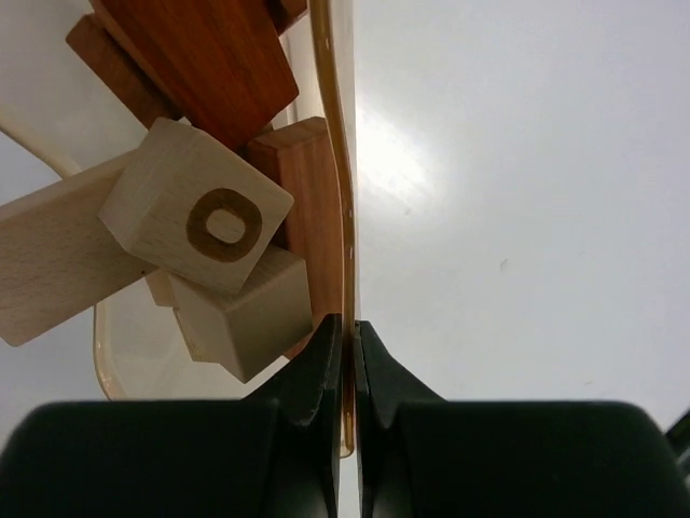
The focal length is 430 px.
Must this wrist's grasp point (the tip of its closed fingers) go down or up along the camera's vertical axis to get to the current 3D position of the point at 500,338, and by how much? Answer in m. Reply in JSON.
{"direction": "down", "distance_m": 0.028}

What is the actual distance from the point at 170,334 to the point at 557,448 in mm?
240

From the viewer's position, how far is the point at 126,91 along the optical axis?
10.5cm

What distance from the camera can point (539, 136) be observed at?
0.762ft

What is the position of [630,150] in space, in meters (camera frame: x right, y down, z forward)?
(0.163, -0.067, 0.247)

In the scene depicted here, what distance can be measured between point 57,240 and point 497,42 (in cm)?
20.6

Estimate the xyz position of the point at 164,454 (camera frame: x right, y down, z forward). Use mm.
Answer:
(-14, 14, 31)

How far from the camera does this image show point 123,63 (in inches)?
3.99

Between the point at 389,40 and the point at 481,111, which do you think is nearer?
the point at 389,40

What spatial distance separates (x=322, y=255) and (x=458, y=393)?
0.663 ft

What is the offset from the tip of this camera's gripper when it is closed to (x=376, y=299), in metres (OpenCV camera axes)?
(0.017, -0.001, 0.104)

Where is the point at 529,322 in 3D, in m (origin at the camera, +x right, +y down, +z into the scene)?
(0.119, 0.039, 0.284)

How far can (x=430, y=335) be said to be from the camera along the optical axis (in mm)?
272

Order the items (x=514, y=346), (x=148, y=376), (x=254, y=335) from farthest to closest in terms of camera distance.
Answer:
(x=514, y=346) → (x=148, y=376) → (x=254, y=335)

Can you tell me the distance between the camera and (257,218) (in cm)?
10.9

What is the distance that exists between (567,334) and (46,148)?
0.32 m

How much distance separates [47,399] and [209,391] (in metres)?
0.09

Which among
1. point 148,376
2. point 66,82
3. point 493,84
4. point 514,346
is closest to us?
point 66,82

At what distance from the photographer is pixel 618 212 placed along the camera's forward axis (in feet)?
0.86

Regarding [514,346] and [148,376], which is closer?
[148,376]

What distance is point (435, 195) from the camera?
9.21 inches

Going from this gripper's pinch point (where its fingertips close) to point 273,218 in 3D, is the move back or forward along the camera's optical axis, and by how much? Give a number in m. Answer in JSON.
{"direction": "back", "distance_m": 0.038}

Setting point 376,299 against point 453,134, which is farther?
point 376,299

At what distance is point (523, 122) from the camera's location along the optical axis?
22.7 cm

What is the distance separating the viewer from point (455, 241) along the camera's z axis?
248mm

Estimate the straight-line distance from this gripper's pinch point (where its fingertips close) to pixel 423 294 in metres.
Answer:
0.12

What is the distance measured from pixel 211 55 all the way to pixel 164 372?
0.653ft
